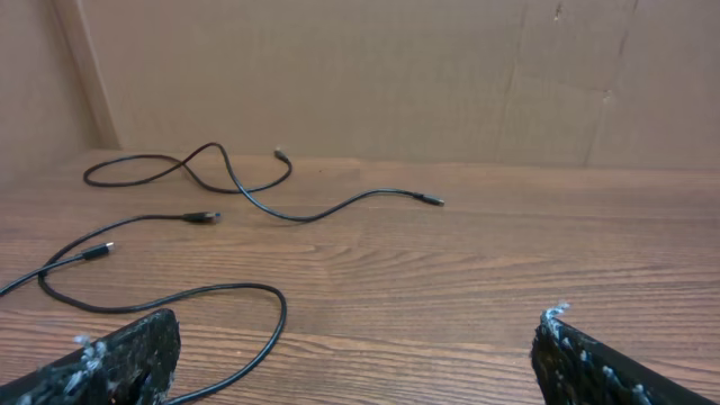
The surface at (x=60, y=95) vs the surface at (x=42, y=361): how much deeper into the scene is the first?
Approximately 0.338 m
The surface at (x=214, y=87) vs the surface at (x=671, y=318): how much deeper into the scene is the first?
Approximately 0.289 m
The surface at (x=168, y=135) vs the surface at (x=354, y=66): how much deeper into the scene is the first?
Approximately 0.093 m
Tell me the distance from the camera to the surface at (x=648, y=159).
Approximately 0.586 m
Measure the straight-line distance from the surface at (x=354, y=66) to the surface at (x=42, y=361).
Approximately 0.501 m
The surface at (x=671, y=318) to the surface at (x=60, y=95), how far?
Approximately 0.898 m
